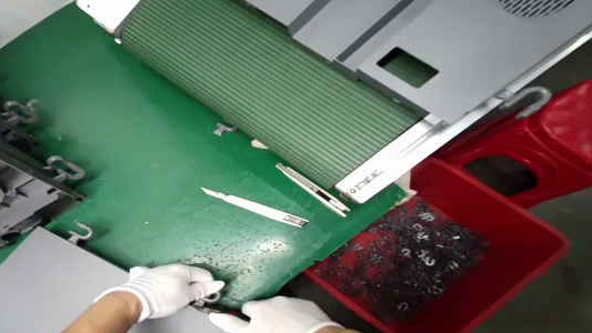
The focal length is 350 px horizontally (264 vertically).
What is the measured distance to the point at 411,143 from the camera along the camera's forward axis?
0.43 m

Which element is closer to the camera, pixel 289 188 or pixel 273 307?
pixel 273 307

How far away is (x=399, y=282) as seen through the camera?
1233mm

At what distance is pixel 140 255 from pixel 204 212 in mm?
127

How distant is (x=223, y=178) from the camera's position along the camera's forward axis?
53.4cm

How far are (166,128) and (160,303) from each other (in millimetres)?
367

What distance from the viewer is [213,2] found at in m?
0.47

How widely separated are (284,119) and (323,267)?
37.28 inches

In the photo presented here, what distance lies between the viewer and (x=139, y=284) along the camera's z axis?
1.101 feet

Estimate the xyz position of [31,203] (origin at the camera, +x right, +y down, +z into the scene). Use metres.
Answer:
(-0.356, 0.062, 0.422)

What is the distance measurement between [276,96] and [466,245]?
3.818ft

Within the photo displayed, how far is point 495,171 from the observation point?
1.38m

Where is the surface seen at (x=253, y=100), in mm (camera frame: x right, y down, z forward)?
(-56, -108, 470)

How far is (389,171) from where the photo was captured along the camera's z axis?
0.42 meters

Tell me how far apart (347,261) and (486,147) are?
620 mm

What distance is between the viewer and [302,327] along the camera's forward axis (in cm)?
35.4

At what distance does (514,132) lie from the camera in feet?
3.37

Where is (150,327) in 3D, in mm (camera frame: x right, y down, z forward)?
(-182, 268, 384)

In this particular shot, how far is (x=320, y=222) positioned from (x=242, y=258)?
0.13m
